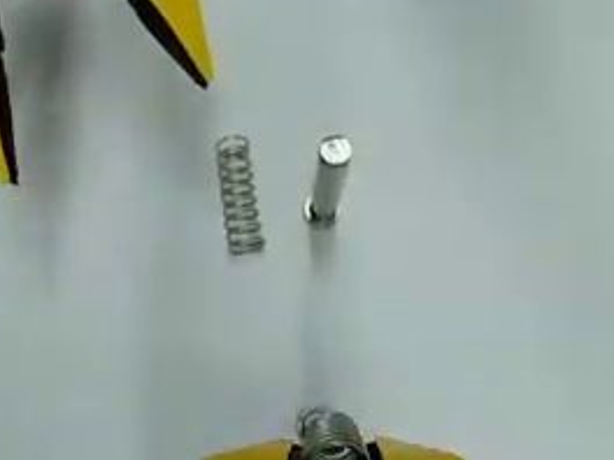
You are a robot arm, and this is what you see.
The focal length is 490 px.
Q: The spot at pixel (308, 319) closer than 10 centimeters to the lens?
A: nope
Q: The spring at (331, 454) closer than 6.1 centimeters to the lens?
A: nope
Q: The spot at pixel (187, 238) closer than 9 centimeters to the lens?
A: nope
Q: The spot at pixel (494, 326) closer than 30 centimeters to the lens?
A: yep
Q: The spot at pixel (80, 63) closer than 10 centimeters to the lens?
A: nope
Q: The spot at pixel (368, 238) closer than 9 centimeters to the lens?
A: nope
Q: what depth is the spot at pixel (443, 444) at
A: Looks like 18.7 centimeters.
